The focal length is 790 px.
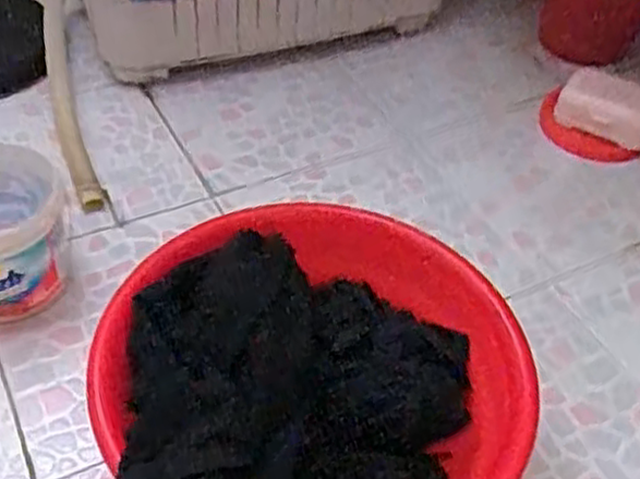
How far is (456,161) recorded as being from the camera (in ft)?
3.556

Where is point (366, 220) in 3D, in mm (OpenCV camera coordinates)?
(47, -19, 801)

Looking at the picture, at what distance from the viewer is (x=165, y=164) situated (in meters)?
1.061

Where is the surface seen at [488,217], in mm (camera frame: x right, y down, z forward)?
(214, -29, 1010)

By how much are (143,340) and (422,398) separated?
0.844 ft

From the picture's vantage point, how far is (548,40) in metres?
1.245

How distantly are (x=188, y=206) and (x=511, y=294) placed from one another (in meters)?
0.406

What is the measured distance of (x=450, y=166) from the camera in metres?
1.079

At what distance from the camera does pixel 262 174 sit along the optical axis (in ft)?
3.338

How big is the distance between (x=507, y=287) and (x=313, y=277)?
242 mm

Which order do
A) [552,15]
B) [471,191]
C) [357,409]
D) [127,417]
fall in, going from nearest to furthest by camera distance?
[127,417]
[357,409]
[471,191]
[552,15]

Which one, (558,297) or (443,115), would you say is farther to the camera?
(443,115)

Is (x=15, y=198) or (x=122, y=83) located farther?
(x=122, y=83)

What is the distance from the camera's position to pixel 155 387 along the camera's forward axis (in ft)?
2.114

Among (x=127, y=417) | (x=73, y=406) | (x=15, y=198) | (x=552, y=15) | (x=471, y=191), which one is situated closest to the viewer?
(x=127, y=417)

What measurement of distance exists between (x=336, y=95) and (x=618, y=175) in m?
0.400

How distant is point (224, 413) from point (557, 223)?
1.776ft

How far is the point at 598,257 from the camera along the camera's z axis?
963 millimetres

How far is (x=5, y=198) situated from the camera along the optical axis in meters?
0.872

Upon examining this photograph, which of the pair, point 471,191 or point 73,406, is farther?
point 471,191

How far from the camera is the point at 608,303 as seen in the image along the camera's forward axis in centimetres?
91.8

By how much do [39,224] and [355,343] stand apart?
0.320m

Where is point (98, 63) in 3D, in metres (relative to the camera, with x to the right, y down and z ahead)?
(-0.309, -0.246, 1.086)
